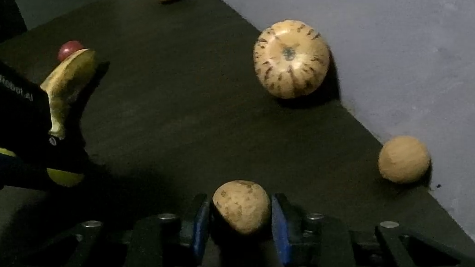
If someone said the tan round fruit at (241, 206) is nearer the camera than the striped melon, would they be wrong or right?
right

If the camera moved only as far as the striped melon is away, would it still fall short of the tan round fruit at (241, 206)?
no

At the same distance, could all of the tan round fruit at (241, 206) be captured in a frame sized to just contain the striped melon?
yes

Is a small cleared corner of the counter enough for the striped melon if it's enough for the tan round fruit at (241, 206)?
no

